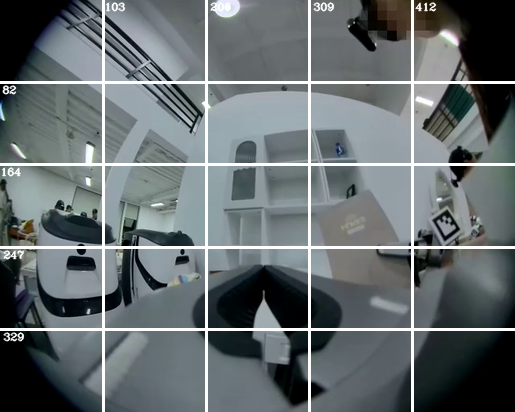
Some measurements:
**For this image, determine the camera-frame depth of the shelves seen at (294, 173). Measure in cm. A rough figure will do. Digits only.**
97

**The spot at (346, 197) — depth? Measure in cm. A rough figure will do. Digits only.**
90

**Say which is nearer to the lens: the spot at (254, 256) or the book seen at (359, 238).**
book seen at (359, 238)

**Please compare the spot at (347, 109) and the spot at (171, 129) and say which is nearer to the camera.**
spot at (347, 109)

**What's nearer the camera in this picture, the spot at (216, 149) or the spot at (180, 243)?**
spot at (180, 243)

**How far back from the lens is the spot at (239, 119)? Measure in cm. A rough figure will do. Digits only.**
167

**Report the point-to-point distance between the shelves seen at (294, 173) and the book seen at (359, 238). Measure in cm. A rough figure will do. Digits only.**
82

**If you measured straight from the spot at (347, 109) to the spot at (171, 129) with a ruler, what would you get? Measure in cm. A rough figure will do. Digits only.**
259

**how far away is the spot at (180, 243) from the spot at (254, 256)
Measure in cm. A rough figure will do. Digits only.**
68

